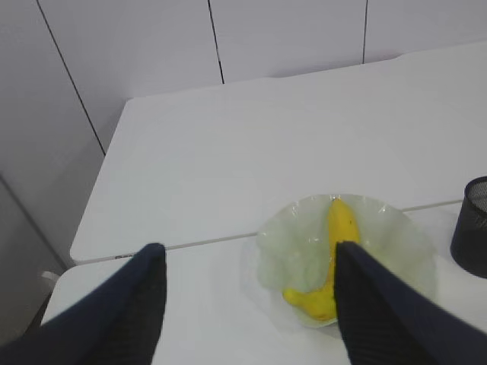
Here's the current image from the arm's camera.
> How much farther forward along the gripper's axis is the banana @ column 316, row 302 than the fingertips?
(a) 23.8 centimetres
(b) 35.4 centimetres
a
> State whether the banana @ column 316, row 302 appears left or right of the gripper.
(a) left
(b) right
b
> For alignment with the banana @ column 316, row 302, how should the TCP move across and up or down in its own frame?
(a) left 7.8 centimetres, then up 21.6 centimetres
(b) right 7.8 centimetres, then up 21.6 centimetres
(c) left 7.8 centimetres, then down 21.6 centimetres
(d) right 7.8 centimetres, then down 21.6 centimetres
d
